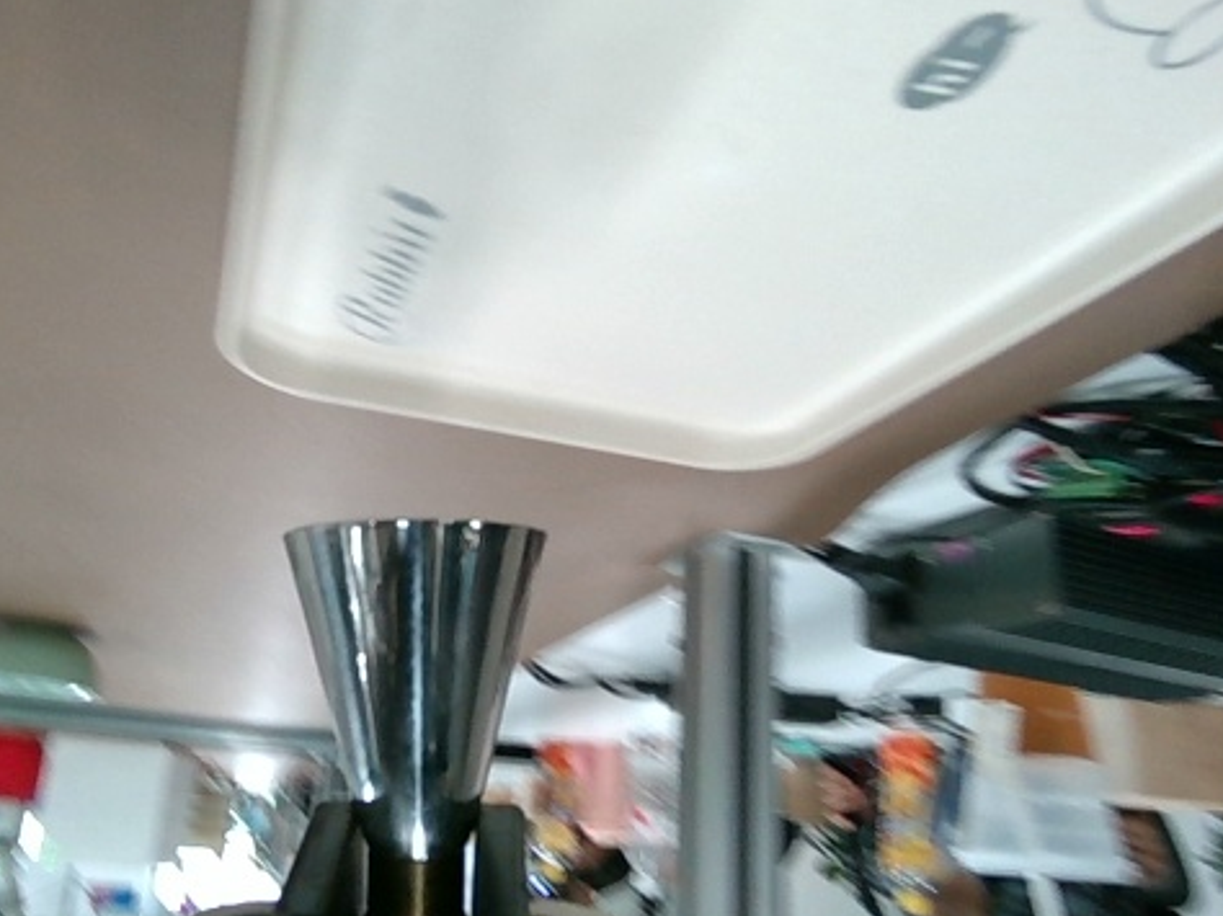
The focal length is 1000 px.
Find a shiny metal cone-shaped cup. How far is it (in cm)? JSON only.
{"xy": [414, 602], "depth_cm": 14.0}
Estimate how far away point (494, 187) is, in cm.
26.0
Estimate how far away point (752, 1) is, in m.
0.197
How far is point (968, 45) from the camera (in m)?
0.203
